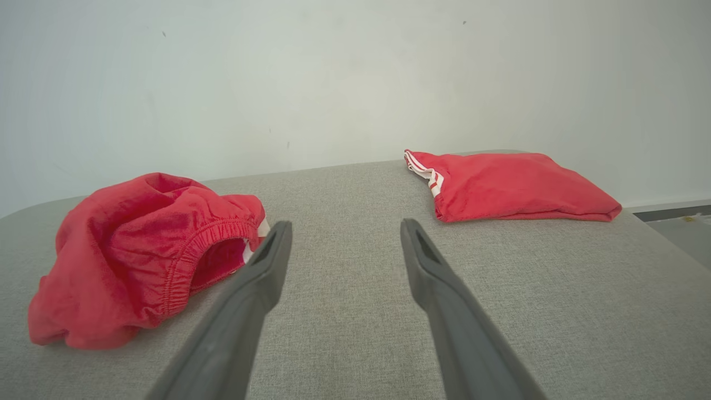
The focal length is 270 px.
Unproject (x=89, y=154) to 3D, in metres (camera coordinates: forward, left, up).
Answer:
(0.628, 0.645, 0.155)

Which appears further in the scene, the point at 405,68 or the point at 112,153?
the point at 112,153

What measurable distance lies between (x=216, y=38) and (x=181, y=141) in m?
0.24

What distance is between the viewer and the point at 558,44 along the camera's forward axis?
0.53 meters

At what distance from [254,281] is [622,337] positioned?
0.869ft

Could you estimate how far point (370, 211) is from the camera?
0.34 m

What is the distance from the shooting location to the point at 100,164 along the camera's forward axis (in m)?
0.64

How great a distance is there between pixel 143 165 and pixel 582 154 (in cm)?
107.3

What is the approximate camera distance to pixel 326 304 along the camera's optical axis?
237 millimetres

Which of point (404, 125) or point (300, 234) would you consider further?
point (404, 125)

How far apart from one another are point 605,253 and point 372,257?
0.23 meters

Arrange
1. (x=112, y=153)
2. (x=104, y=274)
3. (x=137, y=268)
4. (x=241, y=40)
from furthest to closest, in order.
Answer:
(x=112, y=153) → (x=241, y=40) → (x=137, y=268) → (x=104, y=274)

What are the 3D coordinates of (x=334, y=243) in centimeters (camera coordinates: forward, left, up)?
(29.6, 2.4, -2.6)

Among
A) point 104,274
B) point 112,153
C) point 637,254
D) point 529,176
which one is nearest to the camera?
point 104,274

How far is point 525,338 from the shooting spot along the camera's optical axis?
200 mm

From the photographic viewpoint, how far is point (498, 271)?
0.819 feet

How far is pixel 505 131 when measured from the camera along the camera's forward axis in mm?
622

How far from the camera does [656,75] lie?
554 millimetres

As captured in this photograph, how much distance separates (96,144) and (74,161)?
0.307 ft

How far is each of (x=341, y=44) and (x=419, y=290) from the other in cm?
57.1

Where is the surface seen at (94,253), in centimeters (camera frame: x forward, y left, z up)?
(18.0, 18.0, -2.3)

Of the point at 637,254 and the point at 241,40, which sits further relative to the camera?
the point at 241,40

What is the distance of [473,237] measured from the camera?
11.30 inches
